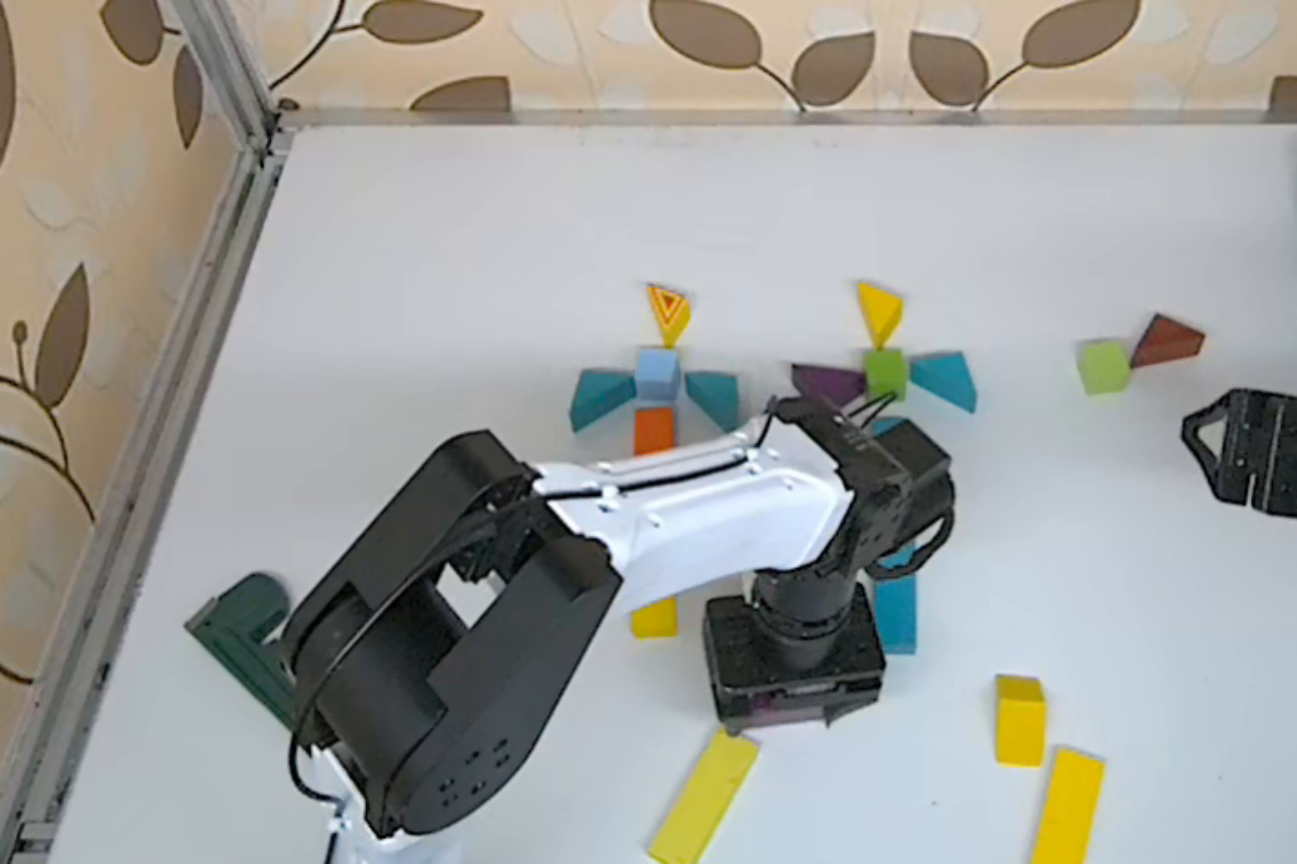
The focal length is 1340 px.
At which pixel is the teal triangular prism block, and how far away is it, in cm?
(593, 393), 100.7 cm
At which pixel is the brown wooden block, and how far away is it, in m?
(1165, 339), 1.049 m
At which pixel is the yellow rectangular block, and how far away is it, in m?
(1065, 817), 0.848 m
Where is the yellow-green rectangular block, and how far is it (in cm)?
(681, 837), 83.3 cm
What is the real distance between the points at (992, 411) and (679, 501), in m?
0.505
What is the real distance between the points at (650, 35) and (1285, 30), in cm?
56.5
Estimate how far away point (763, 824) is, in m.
0.846
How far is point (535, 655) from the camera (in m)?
0.487
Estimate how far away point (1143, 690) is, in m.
0.893
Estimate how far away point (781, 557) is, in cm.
65.6
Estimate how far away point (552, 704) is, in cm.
51.1
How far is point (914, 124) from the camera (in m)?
1.254
